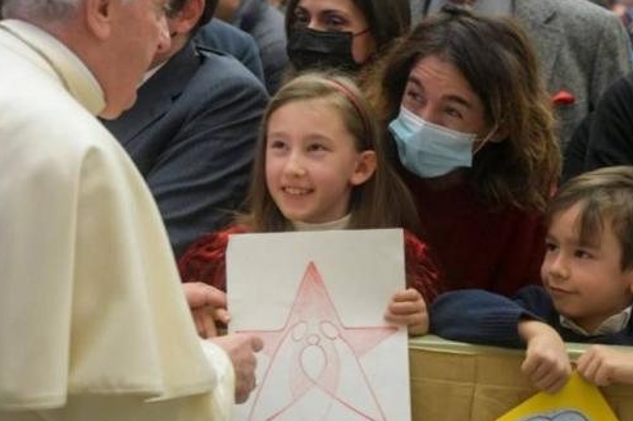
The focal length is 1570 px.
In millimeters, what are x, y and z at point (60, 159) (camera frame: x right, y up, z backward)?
(-407, 82, -2510)

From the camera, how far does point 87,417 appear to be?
2.61 metres

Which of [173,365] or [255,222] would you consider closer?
[173,365]

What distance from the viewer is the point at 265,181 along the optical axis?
11.7ft

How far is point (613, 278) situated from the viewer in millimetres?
3369

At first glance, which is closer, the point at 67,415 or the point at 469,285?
the point at 67,415

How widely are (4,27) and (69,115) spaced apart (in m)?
0.29

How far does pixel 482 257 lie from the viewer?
3785mm

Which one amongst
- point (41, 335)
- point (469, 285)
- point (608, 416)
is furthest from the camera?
point (469, 285)

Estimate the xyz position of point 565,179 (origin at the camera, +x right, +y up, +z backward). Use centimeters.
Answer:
(68, 8, -430)

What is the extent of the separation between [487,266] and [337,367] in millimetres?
663

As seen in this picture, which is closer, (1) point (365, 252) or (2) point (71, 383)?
(2) point (71, 383)

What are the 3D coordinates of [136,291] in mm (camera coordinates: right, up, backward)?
(-294, -132, -2574)

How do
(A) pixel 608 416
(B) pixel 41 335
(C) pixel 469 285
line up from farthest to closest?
(C) pixel 469 285 → (A) pixel 608 416 → (B) pixel 41 335

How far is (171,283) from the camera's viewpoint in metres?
2.69

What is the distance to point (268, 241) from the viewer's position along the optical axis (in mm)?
3274

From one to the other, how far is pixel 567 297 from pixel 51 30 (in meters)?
1.30

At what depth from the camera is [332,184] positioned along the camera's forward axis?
353 centimetres

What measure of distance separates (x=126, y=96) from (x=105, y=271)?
40 cm

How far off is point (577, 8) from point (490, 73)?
1.24 m

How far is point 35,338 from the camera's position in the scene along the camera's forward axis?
2494 millimetres

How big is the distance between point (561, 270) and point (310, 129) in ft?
2.13

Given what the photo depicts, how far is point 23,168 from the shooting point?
2.50m
